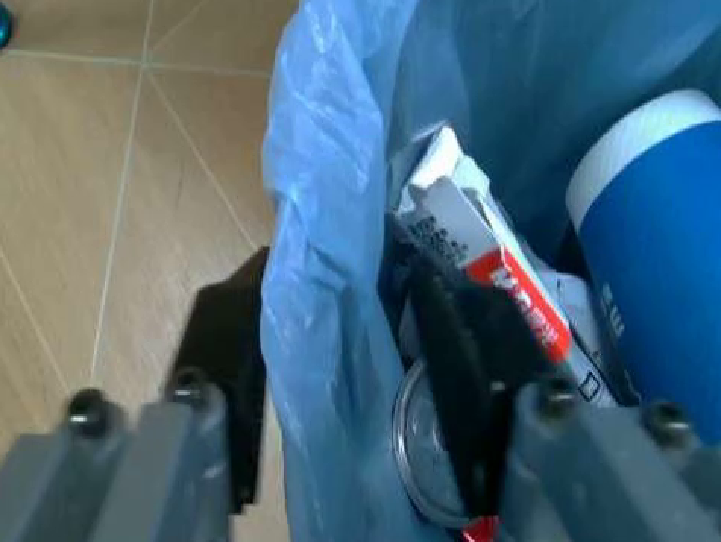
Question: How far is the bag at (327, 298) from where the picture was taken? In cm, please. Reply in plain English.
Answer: 10.8cm from the camera.

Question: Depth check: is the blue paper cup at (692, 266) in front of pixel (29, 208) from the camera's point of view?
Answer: yes

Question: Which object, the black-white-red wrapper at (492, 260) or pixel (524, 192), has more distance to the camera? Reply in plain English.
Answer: Probably pixel (524, 192).

